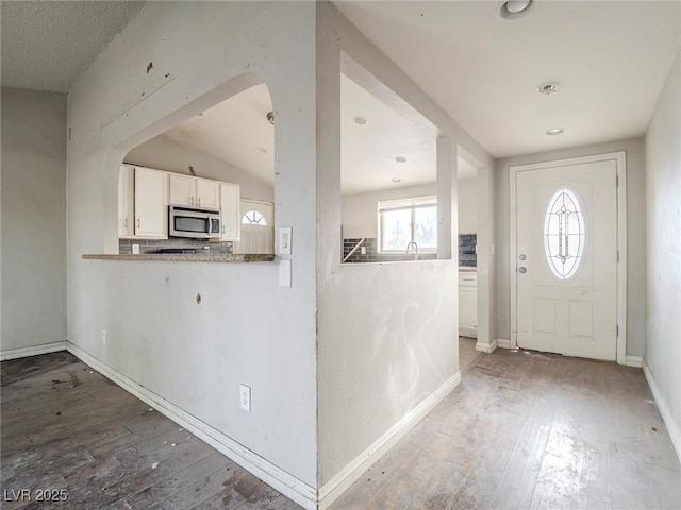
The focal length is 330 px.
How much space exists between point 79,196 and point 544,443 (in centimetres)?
455

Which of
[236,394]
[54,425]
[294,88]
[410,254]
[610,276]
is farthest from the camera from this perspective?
[410,254]

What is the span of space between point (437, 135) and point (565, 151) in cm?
186

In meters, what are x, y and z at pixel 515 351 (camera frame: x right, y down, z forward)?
(1.99, 1.10, 3.74)

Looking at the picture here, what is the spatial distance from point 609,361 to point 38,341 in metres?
6.03

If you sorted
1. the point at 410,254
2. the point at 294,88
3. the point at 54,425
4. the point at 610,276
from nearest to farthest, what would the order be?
the point at 294,88 → the point at 54,425 → the point at 610,276 → the point at 410,254

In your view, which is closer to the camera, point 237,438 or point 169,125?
point 237,438

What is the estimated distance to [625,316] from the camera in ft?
10.8

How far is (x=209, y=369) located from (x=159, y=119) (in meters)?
1.72

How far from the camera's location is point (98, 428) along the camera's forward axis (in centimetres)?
205

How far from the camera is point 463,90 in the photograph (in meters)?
2.36

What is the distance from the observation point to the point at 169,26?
222cm

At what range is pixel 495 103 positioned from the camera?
2553 mm

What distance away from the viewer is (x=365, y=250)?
5.77 meters

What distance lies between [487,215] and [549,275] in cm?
94

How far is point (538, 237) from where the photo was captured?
3693 mm

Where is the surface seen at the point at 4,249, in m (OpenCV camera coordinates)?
(-3.48, -0.06, 3.40)

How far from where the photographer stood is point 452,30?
1.75 m

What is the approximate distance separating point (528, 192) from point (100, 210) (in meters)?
4.44

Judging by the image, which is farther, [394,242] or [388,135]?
[394,242]

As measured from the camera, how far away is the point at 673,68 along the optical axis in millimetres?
1996

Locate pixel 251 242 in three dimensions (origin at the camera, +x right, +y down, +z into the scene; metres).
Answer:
(-1.51, -0.21, 5.58)

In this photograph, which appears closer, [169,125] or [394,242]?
[169,125]
